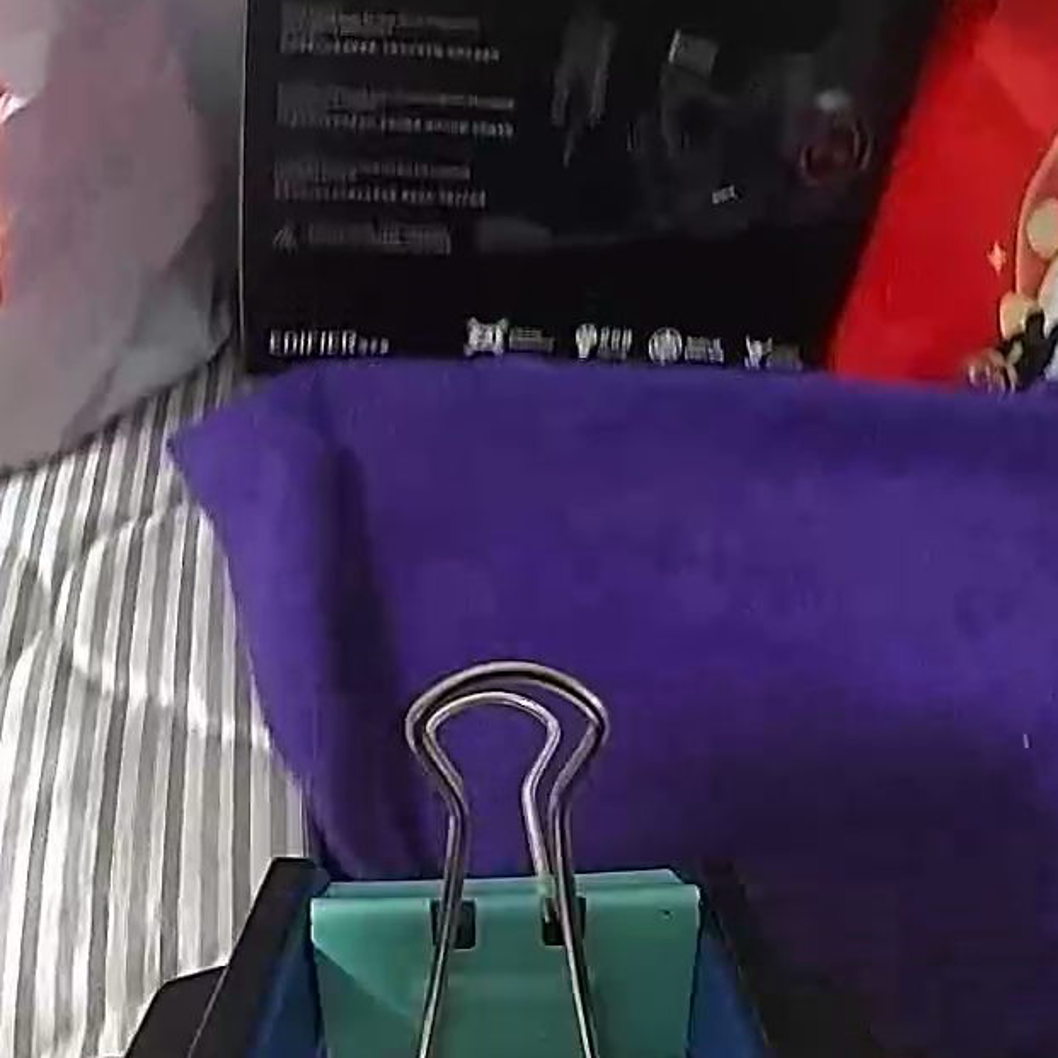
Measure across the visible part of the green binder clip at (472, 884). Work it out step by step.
Actual size ≈ 3.8 cm
Edge pixels: (330, 886), (686, 882)
Apparent size = √((686 − 330)² + (886 − 882)²) = 356 px
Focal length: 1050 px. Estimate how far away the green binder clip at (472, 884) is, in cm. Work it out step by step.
Distance = focal length × actual size ÷ apparent size = 1050 × 3.8 ÷ 356 = 11.2 cm
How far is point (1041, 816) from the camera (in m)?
0.253
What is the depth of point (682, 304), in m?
0.340
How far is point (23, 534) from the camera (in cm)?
28.3
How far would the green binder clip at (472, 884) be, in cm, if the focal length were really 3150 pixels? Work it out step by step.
Distance = focal length × actual size ÷ apparent size = 3150 × 3.8 ÷ 356 = 33.6 cm
